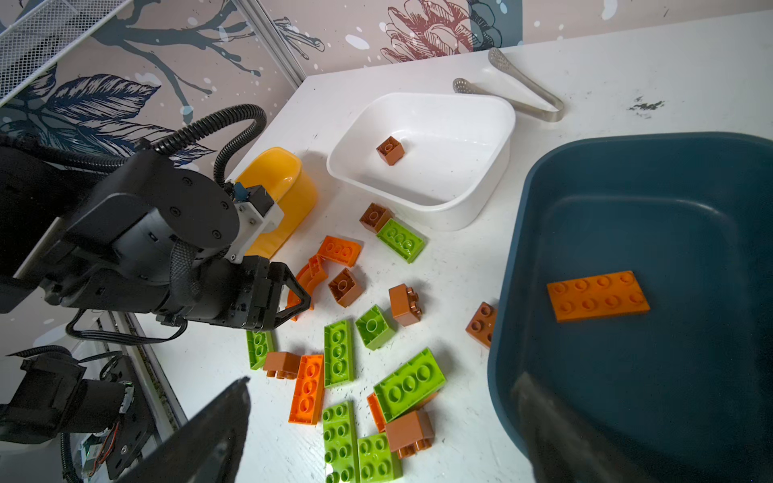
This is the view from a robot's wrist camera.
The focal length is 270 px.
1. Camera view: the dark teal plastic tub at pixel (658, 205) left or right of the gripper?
Right
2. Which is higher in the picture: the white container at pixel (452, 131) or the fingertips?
The white container at pixel (452, 131)
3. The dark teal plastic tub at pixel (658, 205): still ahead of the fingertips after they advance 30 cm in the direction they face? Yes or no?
No
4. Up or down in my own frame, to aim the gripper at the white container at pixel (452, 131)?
Up
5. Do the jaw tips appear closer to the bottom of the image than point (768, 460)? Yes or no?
No
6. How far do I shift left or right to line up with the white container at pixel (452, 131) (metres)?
Right: 0.102 m
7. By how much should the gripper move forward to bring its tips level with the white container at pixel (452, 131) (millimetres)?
357 mm
